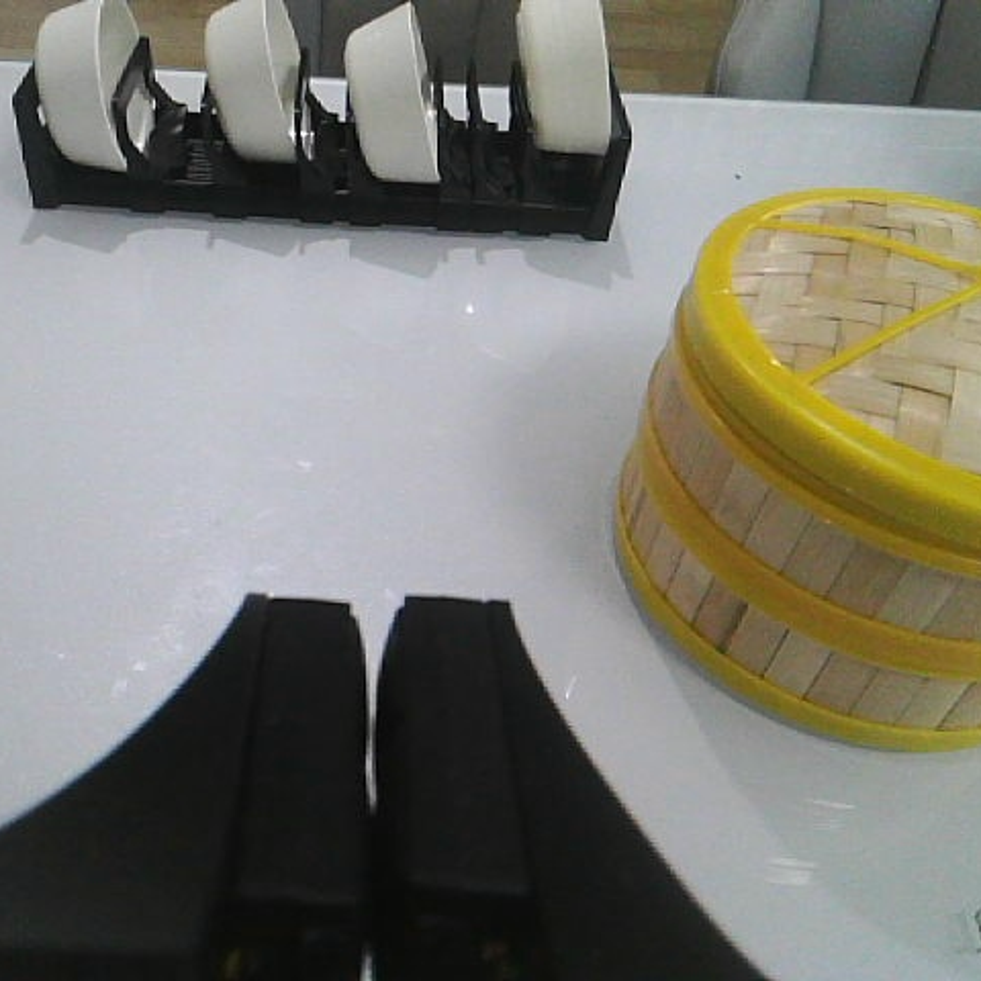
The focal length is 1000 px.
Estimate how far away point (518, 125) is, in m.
0.72
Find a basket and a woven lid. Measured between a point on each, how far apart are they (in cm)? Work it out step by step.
Basket: at (824, 495), depth ≈ 36.3 cm
Woven lid: at (851, 328), depth ≈ 38.5 cm
Difference across the image ≈ 6.6 cm
Depth difference = 38.5 - 36.3 = 2.2 cm
Distance = √(difference across the image² + depth difference²) = √(6.6² + 2.2²) = 7.0 cm
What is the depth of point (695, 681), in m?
0.45
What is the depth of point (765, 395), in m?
0.37
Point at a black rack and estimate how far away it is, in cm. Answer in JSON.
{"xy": [501, 184], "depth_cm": 70.3}
